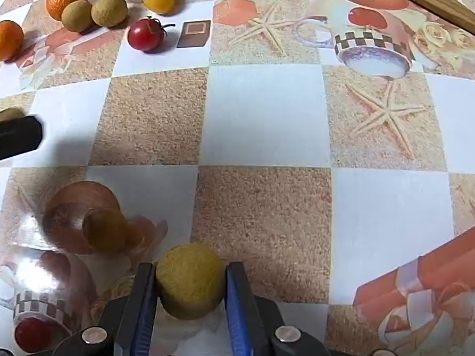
Is it untrue that the red tomato at <33, 334> is not right of the brown fruit at <105, 229>?
=> No.
Suppose the yellow-green round fruit at <191, 288> is dragged straight away from the brown fruit at <105, 229>. Which way does it move in the camera's view, right or left?
=> Right.
Sweeping upward from the bottom border of the picture, would the yellow-green round fruit at <191, 288> be reached before the brown fruit at <105, 229>?
=> Yes.
If the image were wrongly displayed as its mirror image, which way would one look from the yellow-green round fruit at <191, 288> to find the red tomato at <33, 334>, left or right?
=> Right.
